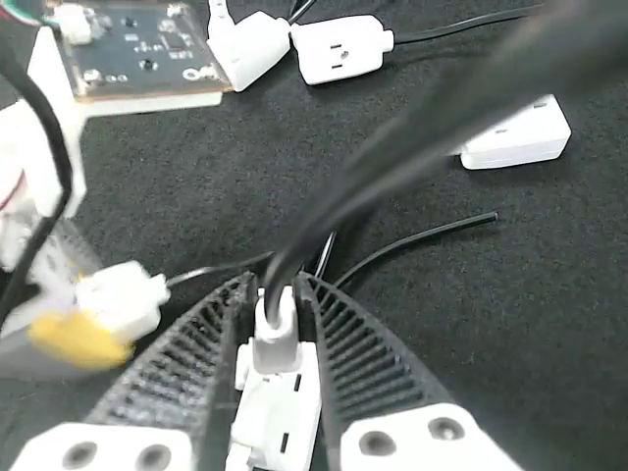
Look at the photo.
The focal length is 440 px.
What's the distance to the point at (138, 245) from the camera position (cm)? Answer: Its depth is about 22.7 cm.
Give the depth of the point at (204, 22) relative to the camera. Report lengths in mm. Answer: Roughly 311 mm from the viewpoint.
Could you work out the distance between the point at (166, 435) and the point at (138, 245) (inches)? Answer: The distance is about 6.6 in.
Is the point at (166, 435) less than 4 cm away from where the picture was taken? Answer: no
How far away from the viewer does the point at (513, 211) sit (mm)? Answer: Maybe 215 mm.
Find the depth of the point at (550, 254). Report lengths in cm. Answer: Roughly 20.2 cm from the viewpoint.
